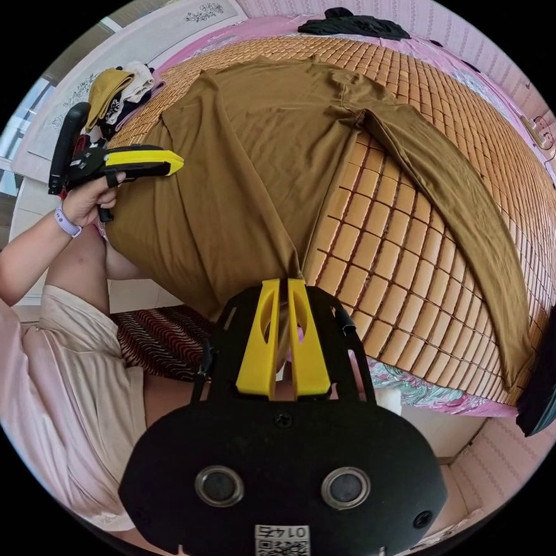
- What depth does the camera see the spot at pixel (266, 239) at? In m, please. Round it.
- 0.17m.
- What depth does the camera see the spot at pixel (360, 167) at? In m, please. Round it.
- 0.16m.
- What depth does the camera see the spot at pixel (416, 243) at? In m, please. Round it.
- 0.14m.
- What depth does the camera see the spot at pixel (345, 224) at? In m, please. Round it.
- 0.16m.
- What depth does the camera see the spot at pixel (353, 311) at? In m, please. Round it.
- 0.15m.
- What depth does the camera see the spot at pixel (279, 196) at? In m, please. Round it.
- 0.17m.
